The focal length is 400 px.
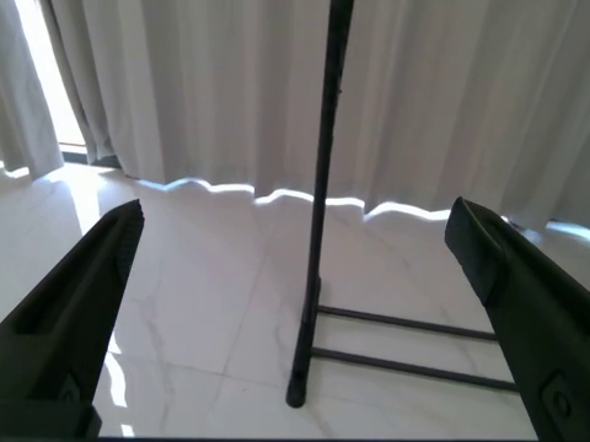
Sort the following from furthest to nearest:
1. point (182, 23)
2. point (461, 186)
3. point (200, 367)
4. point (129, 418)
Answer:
1. point (461, 186)
2. point (182, 23)
3. point (200, 367)
4. point (129, 418)

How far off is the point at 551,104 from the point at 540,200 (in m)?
0.322

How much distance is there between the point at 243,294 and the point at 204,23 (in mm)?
856

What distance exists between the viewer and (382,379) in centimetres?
90.0

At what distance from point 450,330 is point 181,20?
1218 millimetres

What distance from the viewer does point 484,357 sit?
3.221 feet

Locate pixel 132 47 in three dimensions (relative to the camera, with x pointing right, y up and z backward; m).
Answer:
(-0.541, 0.580, -1.284)

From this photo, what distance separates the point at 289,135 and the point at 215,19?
451mm

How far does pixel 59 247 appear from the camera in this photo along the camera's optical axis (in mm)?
1174

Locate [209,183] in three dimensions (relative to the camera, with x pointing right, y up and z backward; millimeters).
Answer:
(-336, 148, -1553)

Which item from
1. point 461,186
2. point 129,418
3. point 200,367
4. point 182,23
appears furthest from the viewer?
point 461,186

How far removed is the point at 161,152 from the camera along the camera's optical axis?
1472 millimetres

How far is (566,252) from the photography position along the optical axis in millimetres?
1387

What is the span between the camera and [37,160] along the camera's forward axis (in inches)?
59.03

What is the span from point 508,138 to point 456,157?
15.9 cm

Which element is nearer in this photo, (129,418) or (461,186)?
(129,418)

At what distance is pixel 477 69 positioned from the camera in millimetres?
1234

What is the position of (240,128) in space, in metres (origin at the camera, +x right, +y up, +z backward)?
(-0.200, 0.340, -1.452)

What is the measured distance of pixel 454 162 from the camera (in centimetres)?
140.3

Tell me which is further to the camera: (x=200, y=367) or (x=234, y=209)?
(x=234, y=209)

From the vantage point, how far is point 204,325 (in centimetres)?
98.1

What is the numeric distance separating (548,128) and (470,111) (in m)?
0.240

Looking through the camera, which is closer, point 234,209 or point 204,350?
point 204,350
